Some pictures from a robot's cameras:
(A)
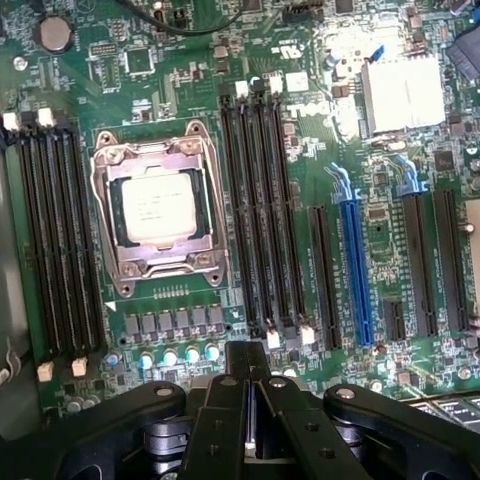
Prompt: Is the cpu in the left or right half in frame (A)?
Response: left

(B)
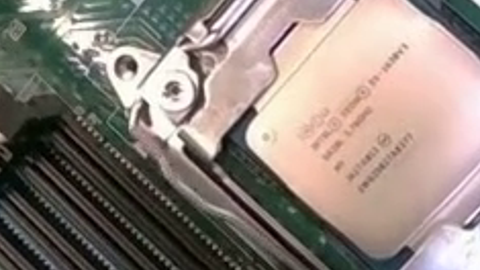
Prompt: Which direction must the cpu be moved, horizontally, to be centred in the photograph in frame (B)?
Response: left

